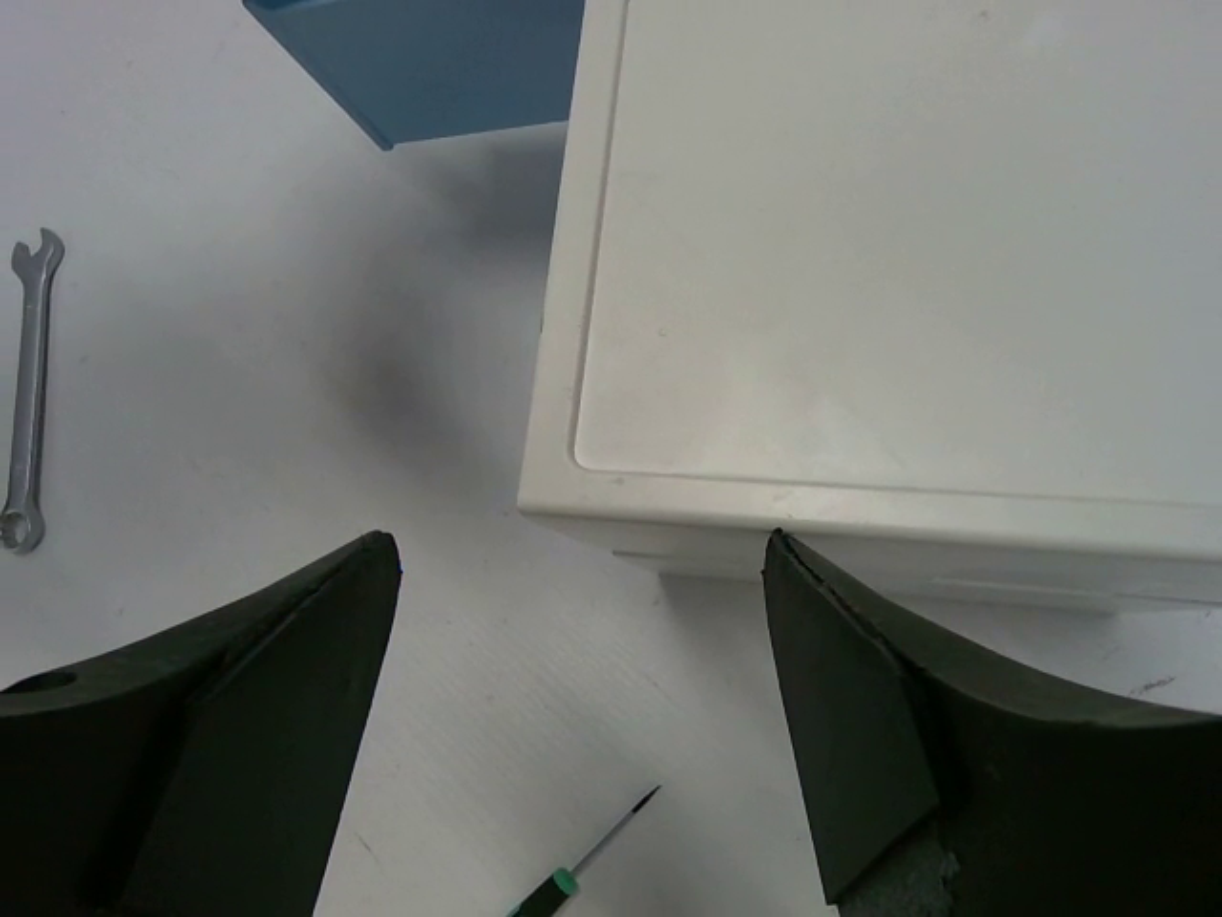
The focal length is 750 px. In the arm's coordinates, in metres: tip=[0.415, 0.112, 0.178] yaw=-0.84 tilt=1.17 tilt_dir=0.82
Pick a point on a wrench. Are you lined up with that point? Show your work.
Wrench: at (23, 526)
Going straight down, the gripper lands at: (683, 617)
Offset right in the image ≈ -0.342 m
Offset up in the image ≈ 0.049 m
Image right, in the arm's axes = (cos(yaw), sin(yaw)) = (cos(-0.84), sin(-0.84)) = (0.667, -0.745)
Image up, in the arm's axes = (-sin(yaw), cos(yaw)) = (0.745, 0.667)
Move = offset right × image right + offset up × image up = -0.342 × (0.667, -0.745) + 0.049 × (0.745, 0.667) = (-0.192, 0.287) m
Target = tip + move = (0.415, 0.112) + (-0.192, 0.287) = (0.223, 0.399) m
Distance to move = √((-0.192)² + 0.287²) = 0.345 m
Lined up (within 0.02 m)? 0.345 ≥ 0.02, so no
